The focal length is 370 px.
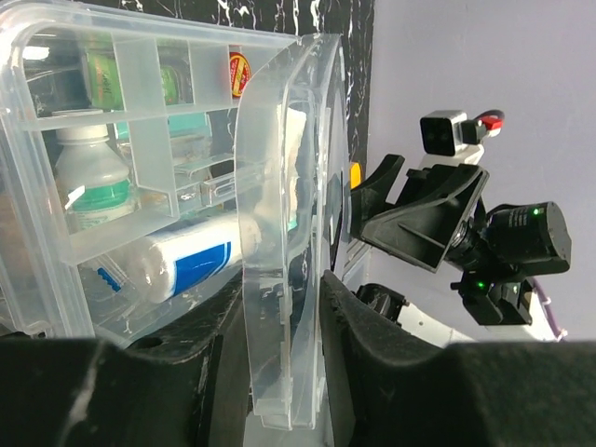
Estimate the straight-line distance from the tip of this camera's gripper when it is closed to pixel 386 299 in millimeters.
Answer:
487

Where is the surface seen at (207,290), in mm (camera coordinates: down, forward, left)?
(36, 205, 47)

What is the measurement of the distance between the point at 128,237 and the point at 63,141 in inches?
4.90

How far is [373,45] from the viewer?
2.313 feet

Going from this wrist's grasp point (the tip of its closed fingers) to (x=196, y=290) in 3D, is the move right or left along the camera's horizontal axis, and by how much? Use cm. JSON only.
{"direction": "left", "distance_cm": 4.9}

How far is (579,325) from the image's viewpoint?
71.7cm

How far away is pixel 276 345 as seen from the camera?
0.380 feet

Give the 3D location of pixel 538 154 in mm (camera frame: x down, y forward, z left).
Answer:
(-131, 658, -451)

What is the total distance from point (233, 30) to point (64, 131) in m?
0.129

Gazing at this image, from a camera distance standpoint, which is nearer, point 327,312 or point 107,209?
point 327,312

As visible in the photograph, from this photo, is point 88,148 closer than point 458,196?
Yes

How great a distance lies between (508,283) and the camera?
399mm

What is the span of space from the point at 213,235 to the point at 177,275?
0.094ft

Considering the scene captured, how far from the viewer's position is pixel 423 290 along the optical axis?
87.5 cm

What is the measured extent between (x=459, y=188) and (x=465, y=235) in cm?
7.5

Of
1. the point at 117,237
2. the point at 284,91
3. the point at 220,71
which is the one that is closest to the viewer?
the point at 284,91

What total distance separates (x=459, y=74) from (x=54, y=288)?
742 millimetres

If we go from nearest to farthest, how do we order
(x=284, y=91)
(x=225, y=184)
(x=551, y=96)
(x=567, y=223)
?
1. (x=284, y=91)
2. (x=225, y=184)
3. (x=551, y=96)
4. (x=567, y=223)

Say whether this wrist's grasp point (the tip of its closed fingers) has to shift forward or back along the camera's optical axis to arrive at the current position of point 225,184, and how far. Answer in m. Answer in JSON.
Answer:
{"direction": "forward", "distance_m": 0.051}

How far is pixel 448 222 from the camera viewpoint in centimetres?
30.9

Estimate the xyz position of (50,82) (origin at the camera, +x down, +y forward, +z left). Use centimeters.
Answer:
(-9.0, 22.6, 15.1)

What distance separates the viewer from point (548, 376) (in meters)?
0.031

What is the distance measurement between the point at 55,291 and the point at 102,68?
18.1cm

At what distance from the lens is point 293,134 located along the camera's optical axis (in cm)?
10.5

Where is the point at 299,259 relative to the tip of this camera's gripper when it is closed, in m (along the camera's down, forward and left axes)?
(-0.008, -0.034, -0.004)

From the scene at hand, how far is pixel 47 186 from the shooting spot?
0.398 ft

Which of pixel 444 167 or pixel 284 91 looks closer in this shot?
pixel 284 91
